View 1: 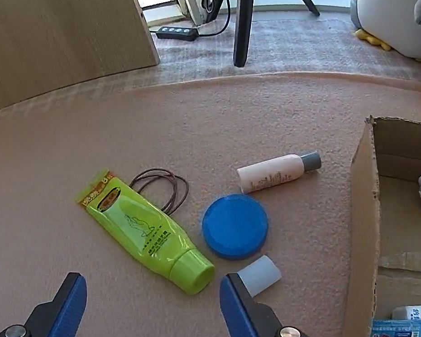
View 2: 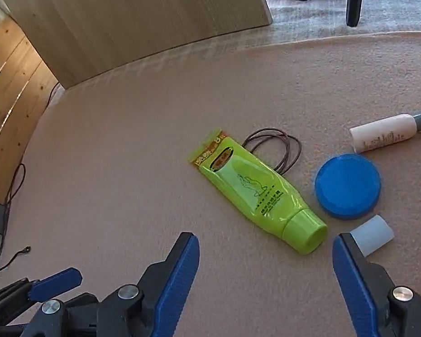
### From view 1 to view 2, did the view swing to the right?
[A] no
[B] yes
A

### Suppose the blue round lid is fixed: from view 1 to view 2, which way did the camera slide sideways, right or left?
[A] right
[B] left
B

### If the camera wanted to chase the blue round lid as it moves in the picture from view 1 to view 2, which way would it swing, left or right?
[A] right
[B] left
A

